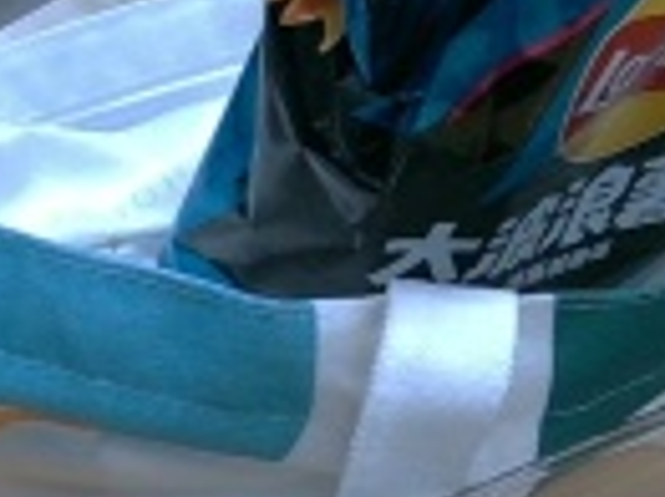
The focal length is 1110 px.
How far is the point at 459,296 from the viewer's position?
0.20 m

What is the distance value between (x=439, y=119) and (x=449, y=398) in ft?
0.17

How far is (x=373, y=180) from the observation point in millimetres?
220

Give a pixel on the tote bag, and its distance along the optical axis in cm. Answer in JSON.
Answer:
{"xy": [53, 316], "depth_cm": 19.9}

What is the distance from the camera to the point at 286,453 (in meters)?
0.20

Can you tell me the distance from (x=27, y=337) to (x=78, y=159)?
179 millimetres

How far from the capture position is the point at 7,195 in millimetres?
351

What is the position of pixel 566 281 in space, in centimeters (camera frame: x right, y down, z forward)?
(5.8, 0.9, 28.1)

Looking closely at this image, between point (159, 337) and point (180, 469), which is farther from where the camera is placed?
point (180, 469)

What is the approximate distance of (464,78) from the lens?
20.4cm

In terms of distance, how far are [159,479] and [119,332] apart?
0.05 meters

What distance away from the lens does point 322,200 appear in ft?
0.78

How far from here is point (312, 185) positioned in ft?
0.78

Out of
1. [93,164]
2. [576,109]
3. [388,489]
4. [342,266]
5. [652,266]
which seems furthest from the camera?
[93,164]

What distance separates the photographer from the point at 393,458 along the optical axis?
189mm

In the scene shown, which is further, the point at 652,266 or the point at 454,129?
the point at 652,266

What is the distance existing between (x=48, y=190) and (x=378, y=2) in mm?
200

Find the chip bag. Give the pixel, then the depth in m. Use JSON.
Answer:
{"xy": [560, 12], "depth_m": 0.202}

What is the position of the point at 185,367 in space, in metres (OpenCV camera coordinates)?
(-0.027, 0.022, 0.198)
